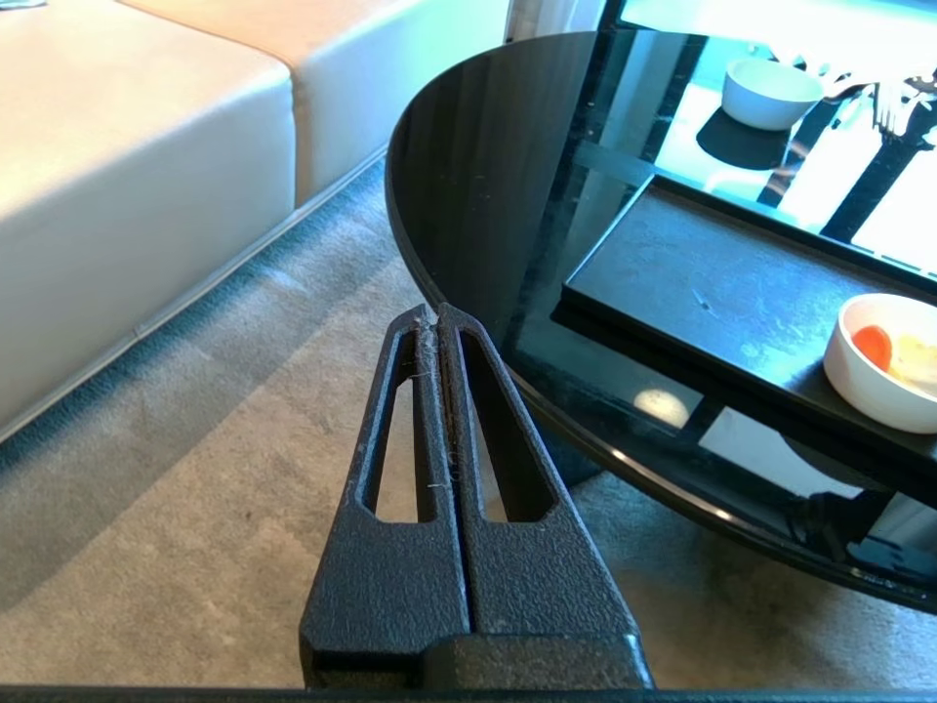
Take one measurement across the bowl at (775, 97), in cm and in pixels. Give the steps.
Actual size ≈ 10.5 cm
Edge pixels: (725, 85), (811, 106)
Size in pixels = √((811 − 725)² + (106 − 85)²) = 89 px
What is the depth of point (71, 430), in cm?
96.5
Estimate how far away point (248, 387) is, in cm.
104.4
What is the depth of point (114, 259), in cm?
81.3
